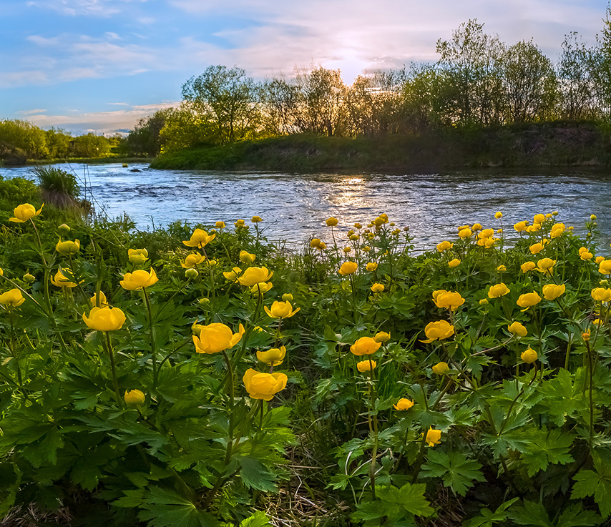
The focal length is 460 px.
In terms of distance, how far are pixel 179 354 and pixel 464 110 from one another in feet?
94.1

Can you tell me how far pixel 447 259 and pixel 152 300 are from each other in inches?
85.4

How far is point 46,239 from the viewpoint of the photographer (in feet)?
12.8

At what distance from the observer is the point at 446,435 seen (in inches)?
57.8

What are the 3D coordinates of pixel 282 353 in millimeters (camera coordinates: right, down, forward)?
(-53, 204, 1042)

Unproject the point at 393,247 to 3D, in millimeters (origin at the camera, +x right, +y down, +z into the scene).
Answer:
(622, -111, 3299)

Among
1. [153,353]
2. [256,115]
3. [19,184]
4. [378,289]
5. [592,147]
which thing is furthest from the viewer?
[256,115]

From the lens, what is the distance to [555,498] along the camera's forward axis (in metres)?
1.40

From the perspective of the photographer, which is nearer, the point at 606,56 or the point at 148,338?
the point at 148,338

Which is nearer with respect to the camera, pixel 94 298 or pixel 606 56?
pixel 94 298

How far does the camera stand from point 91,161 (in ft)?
116

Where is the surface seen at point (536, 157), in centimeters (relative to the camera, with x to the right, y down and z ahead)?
(1134, -519, 2294)

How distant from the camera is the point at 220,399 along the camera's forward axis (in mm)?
1285

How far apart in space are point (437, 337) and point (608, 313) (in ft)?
2.47

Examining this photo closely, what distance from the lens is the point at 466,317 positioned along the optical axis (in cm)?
189

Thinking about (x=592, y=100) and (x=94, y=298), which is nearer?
(x=94, y=298)

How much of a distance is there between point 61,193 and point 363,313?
712 cm

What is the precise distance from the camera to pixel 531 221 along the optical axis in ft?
25.5

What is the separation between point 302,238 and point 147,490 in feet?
18.0

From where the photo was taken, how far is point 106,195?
12.6 metres

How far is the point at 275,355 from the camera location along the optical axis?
3.32 ft

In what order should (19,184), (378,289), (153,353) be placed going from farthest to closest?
(19,184) > (378,289) > (153,353)

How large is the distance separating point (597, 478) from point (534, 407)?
0.76 ft
